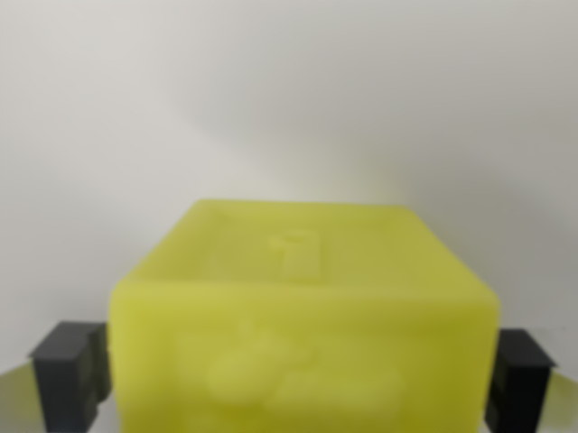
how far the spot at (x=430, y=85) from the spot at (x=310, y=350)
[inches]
2.6 in
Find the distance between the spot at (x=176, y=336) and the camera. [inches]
2.7 in
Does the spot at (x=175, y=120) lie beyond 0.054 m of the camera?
yep
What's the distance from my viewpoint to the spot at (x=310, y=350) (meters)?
0.069 m
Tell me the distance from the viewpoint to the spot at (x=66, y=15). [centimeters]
10.1 cm
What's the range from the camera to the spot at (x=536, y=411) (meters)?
0.095 m
